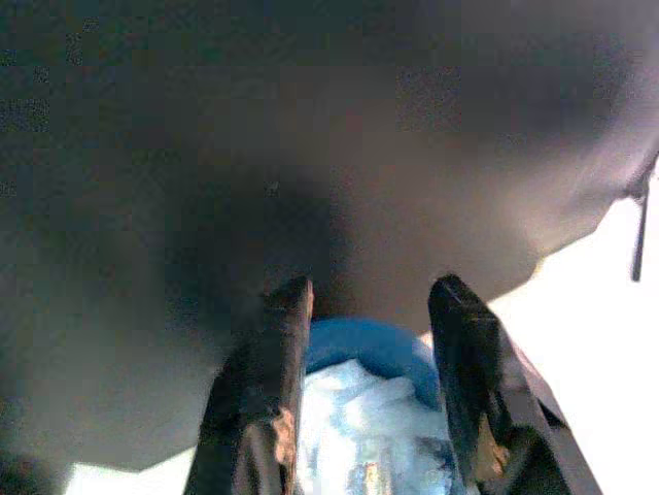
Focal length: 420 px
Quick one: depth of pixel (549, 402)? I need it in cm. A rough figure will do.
approx. 7 centimetres

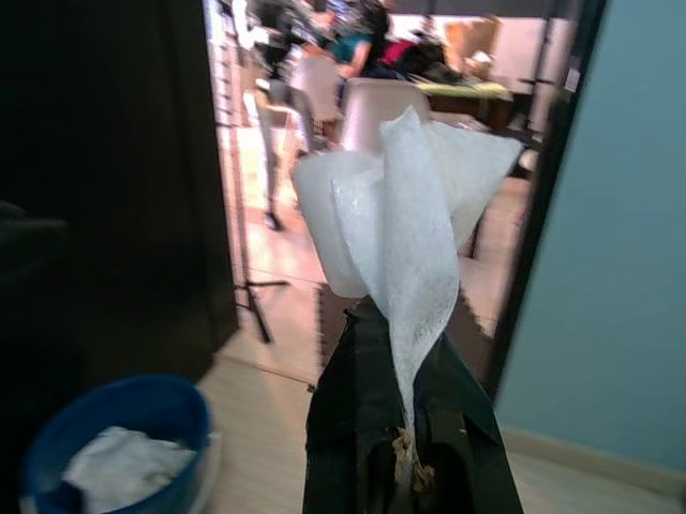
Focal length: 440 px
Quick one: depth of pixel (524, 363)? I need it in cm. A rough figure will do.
approx. 92 centimetres

